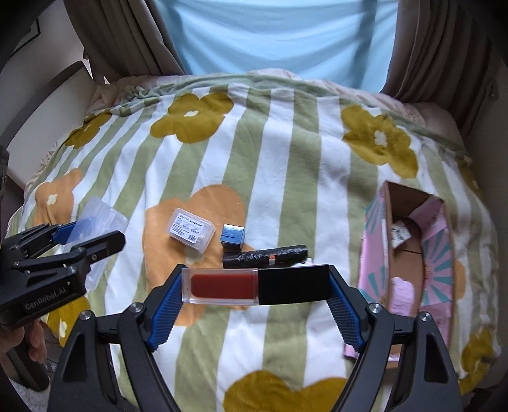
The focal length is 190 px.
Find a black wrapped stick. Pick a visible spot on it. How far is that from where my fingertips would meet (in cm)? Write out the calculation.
Where the fingertips would meet: at (255, 269), depth: about 12.9 cm
Black wrapped stick: at (265, 255), depth: about 32.3 cm
Ahead = object depth - fingertip depth = 32.3 - 12.9 = 19.4 cm
Right of the fingertips: about 1.8 cm
Down from the fingertips: about 3.0 cm
Straight-line distance = sqrt(ahead^2 + right^2 + down^2) = sqrt(19.4^2 + 1.8^2 + 3.0^2) = 19.7 cm
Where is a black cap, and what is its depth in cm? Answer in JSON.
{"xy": [294, 283], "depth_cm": 9.6}
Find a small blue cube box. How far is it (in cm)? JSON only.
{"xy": [233, 236], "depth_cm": 33.8}
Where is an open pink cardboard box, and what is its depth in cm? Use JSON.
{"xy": [409, 263], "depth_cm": 30.5}
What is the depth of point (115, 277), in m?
0.312
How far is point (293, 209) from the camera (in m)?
0.384
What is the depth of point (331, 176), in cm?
39.6
